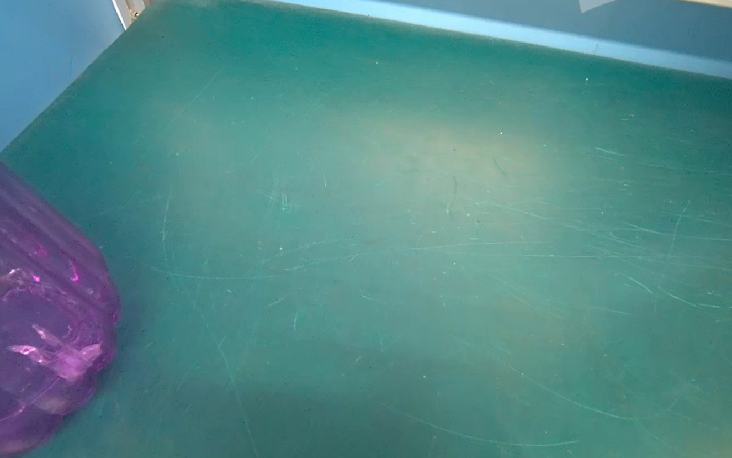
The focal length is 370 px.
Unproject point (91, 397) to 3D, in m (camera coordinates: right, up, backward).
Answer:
(-0.107, -0.062, -0.144)

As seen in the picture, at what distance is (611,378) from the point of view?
0.538 feet

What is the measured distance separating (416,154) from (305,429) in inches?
6.67

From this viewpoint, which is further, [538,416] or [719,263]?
[719,263]

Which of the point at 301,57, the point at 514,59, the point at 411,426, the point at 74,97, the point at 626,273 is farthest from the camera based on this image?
the point at 514,59

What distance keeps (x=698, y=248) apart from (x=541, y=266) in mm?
106

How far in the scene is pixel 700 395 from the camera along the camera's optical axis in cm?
16.1

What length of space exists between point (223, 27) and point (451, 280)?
0.277 metres

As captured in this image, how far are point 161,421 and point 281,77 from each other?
9.07 inches

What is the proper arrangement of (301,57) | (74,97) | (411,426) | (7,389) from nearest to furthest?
(7,389) < (411,426) < (74,97) < (301,57)

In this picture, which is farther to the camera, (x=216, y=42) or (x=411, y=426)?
(x=216, y=42)

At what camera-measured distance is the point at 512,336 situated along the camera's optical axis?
0.174m

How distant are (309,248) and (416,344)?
0.241 ft

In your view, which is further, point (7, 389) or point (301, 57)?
point (301, 57)

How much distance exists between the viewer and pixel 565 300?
18.8cm

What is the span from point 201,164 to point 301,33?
6.34 inches

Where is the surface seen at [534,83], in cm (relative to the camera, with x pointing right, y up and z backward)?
(13.9, 10.9, -31.2)

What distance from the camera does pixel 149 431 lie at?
14.1 cm

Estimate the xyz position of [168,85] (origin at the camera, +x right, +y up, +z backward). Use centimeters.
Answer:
(-13.7, 9.1, -27.7)

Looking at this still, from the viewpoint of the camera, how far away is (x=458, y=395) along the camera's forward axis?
15.5 cm

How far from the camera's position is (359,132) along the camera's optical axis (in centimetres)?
25.9

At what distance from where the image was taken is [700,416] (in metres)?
0.155

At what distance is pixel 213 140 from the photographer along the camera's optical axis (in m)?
0.245
